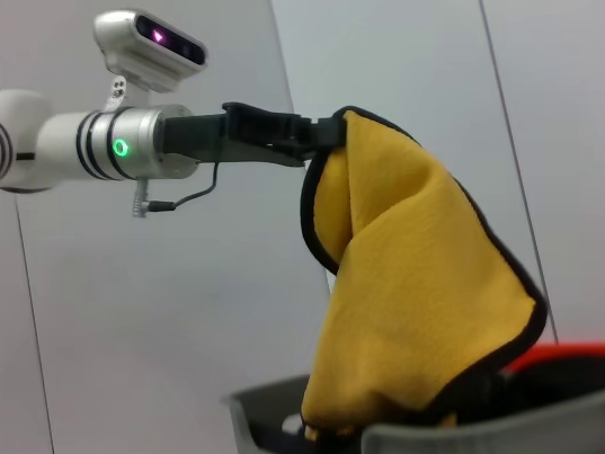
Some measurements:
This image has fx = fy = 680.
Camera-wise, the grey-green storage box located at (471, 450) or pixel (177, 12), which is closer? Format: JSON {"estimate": "grey-green storage box located at (471, 450)"}
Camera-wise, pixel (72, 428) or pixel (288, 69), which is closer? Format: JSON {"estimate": "pixel (72, 428)"}
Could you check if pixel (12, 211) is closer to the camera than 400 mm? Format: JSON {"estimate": false}
